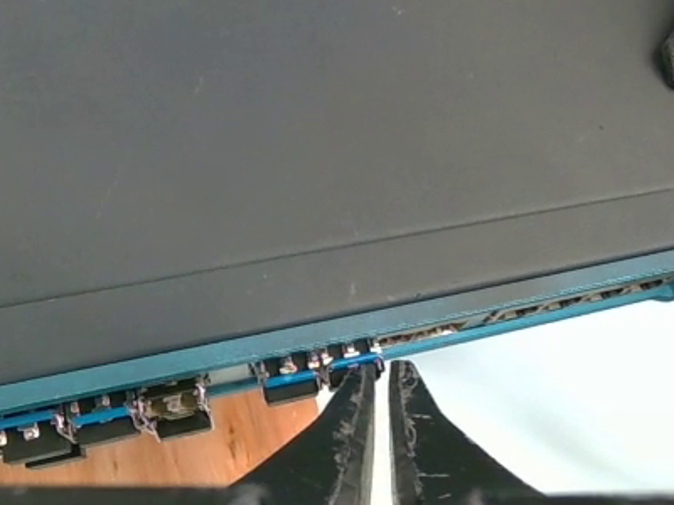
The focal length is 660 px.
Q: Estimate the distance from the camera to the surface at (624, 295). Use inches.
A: 7.3 inches
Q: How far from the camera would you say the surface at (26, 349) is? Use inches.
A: 5.2 inches
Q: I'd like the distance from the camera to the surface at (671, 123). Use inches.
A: 6.8 inches
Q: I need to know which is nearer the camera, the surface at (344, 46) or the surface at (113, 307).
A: the surface at (113, 307)
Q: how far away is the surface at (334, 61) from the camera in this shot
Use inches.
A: 6.6 inches
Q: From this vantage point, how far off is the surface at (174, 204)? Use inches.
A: 5.8 inches
